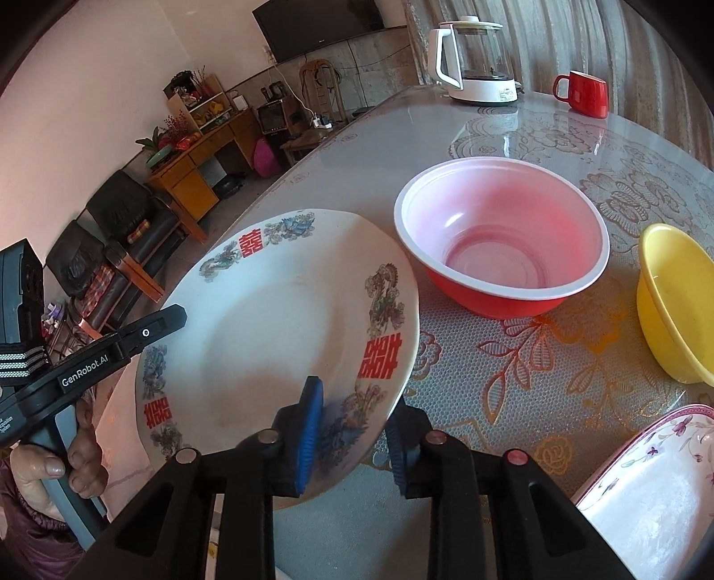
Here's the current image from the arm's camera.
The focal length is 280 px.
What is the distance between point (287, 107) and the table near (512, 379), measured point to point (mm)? 2452 mm
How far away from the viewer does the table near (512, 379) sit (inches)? 5 in
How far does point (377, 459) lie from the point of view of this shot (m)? 0.12 m
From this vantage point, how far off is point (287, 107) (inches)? 69 in
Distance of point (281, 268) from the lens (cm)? 19 cm
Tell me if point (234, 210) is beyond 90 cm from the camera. Yes
